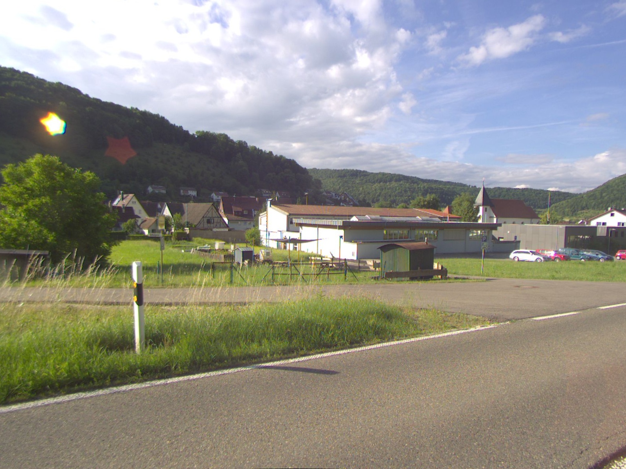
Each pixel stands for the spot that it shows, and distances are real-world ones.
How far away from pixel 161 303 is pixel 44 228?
69.5 ft

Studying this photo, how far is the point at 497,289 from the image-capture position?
12.8 metres

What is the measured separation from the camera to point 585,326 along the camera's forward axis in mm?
6770

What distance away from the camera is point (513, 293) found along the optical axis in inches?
446

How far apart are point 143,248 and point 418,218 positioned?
126ft

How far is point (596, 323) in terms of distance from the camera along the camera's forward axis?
22.9ft

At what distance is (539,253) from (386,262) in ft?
122

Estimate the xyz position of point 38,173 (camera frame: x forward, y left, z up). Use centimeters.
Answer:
(2862, 2092, 450)

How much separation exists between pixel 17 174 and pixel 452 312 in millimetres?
32762

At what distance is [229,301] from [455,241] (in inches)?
2279

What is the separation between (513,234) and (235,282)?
217 feet

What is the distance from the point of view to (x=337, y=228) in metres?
53.4

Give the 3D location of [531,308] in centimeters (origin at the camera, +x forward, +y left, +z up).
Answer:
(834, -463, -152)

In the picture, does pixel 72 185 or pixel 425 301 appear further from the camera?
pixel 72 185

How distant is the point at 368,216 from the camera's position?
2410 inches

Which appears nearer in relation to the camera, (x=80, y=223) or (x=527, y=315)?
(x=527, y=315)

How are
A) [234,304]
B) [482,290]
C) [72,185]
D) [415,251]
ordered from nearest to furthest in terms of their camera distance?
[234,304] < [482,290] < [415,251] < [72,185]

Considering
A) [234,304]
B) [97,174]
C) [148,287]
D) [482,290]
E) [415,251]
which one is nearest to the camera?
[234,304]

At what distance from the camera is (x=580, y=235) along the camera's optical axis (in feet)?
255

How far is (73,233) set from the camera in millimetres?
28896

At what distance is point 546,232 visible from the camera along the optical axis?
7631 cm

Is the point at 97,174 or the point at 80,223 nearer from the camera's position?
the point at 80,223

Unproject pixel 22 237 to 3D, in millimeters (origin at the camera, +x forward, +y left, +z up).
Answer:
(26089, 20227, -220)
